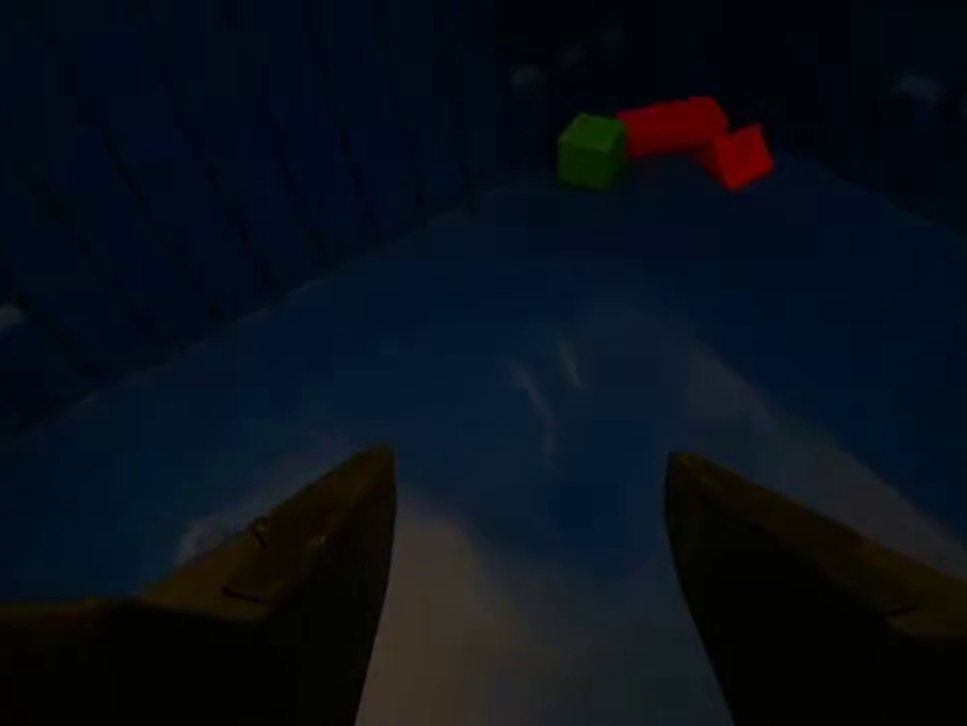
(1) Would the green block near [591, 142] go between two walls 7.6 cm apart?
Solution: yep
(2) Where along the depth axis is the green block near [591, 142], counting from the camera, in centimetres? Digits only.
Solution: 36.6
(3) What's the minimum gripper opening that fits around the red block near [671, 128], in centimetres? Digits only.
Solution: 3.2
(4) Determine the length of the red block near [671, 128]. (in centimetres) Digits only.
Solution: 5.7
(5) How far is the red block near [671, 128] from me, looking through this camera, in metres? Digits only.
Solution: 0.385
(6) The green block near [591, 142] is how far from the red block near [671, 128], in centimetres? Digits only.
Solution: 5.7
